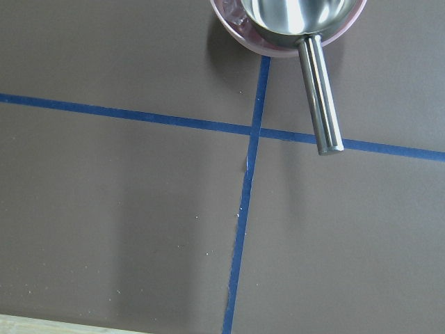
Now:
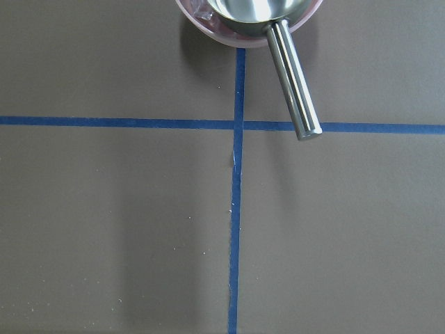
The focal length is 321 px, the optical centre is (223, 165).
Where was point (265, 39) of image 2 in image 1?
[295, 51]
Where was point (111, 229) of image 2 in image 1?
[117, 220]
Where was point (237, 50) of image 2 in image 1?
[262, 57]
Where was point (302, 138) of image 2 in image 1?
[323, 153]
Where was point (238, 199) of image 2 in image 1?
[247, 204]
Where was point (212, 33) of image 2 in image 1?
[240, 38]
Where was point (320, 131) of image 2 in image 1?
[341, 149]
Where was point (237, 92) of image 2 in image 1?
[257, 99]
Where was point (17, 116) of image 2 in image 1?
[35, 98]
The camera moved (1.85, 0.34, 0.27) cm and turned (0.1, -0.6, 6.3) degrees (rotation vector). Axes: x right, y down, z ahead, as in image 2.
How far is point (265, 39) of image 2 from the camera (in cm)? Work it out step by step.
Same point in image 1: (295, 51)
Lens distortion: small
With the camera's turn undone = (295, 51) rotated by (-0.1, 0.6, -6.3) degrees = (286, 44)
Disparity in x = 286 - 265 = 21 px
Pixels from centre = 286 - 223 = 63 px
Depth = (focal length · move right - pixels from centre · move ahead) / disparity = (321 · 1.85 - 63 · 0.27) / 21 = (593.85 - 17.01) / 21 = 576.84 / 21 = 27.5 cm
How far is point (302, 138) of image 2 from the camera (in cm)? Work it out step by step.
Same point in image 1: (323, 153)
Lens distortion: small
With the camera's turn undone = (323, 153) rotated by (-0.1, 0.6, -6.3) degrees = (325, 142)
Disparity in x = 325 - 302 = 23 px
Pixels from centre = 325 - 223 = 102 px
Depth = (focal length · move right - pixels from centre · move ahead) / disparity = (321 · 1.85 - 102 · 0.27) / 23 = (593.85 - 27.54) / 23 = 566.31 / 23 = 24.6 cm
